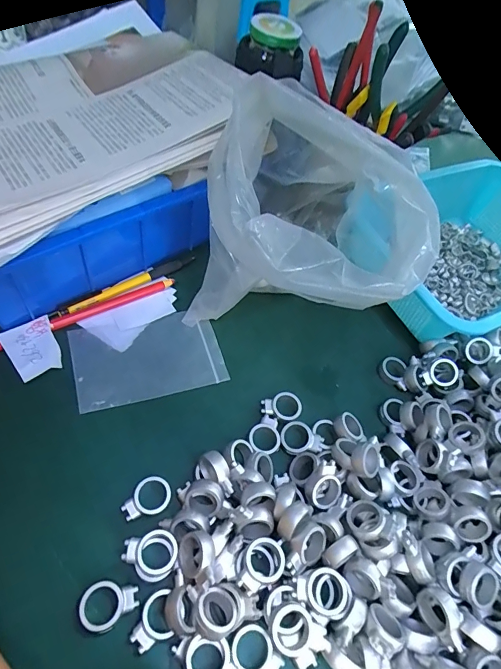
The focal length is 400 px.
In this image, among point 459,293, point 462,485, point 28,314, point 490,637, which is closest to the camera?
point 490,637

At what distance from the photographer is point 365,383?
373mm

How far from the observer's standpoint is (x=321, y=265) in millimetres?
268

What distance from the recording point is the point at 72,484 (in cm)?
28.9

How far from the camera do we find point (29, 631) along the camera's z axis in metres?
0.231

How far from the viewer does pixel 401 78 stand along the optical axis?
47.1 centimetres

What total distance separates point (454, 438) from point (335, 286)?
16.8cm

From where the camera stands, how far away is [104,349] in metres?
0.347

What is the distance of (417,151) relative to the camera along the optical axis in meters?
0.569

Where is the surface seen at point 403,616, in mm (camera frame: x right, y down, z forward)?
(102, 188, 264)

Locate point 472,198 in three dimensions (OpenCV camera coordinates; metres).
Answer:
(0.281, -0.172, 0.502)

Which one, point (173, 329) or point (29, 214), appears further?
point (173, 329)

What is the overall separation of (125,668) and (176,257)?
0.330 meters

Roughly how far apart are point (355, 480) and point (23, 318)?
30.9 centimetres

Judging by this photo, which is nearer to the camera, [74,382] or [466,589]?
[466,589]

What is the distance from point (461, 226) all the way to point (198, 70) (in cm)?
37.0

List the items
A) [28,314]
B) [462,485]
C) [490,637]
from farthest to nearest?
1. [28,314]
2. [462,485]
3. [490,637]

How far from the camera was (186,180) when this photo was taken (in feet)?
1.123

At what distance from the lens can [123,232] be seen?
1.124 ft

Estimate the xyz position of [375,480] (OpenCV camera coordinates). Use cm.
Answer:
(9.6, 11.2, 30.4)

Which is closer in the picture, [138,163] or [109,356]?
[138,163]

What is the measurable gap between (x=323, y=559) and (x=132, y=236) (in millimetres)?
301

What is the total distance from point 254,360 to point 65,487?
7.12 inches
